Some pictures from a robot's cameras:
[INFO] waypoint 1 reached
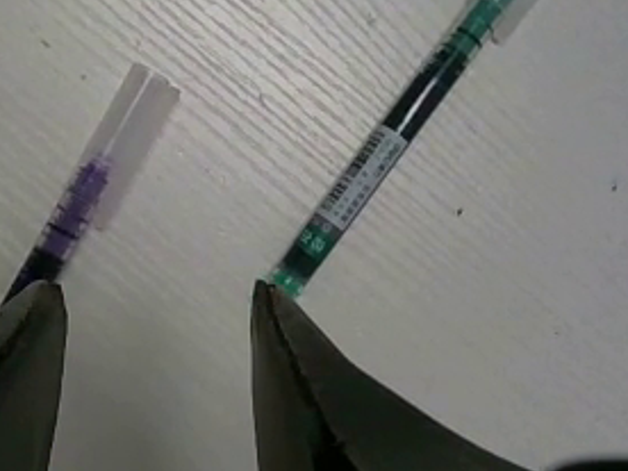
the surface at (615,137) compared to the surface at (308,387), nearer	The surface at (308,387)
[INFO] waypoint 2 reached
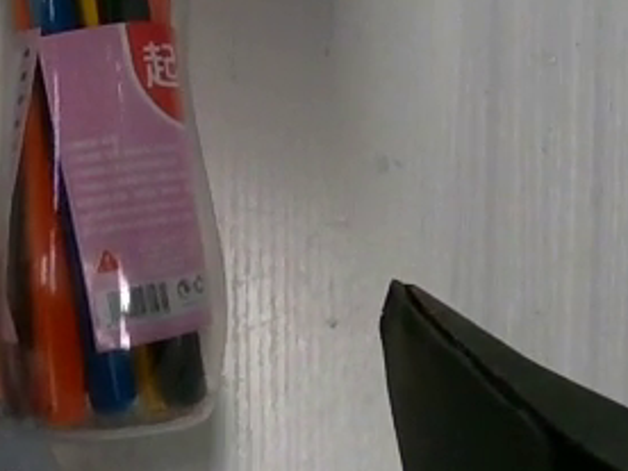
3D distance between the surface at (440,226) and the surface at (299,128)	1.7 inches
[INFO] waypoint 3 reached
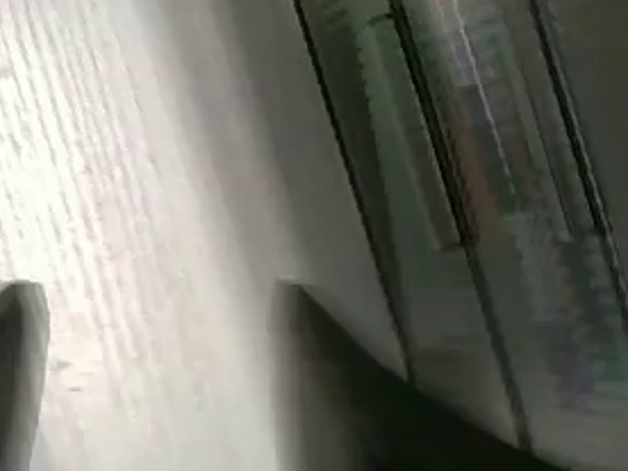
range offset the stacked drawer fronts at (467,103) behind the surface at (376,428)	5.6 inches
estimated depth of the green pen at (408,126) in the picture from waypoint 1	9.7 inches
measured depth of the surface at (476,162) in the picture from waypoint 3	9.4 inches
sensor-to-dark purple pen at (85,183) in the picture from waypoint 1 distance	9.2 inches
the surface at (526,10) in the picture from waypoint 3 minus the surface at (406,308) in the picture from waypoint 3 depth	-3.7 inches
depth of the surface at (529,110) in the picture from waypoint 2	9.5 inches
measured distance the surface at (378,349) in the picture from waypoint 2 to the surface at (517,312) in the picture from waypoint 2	1.5 inches
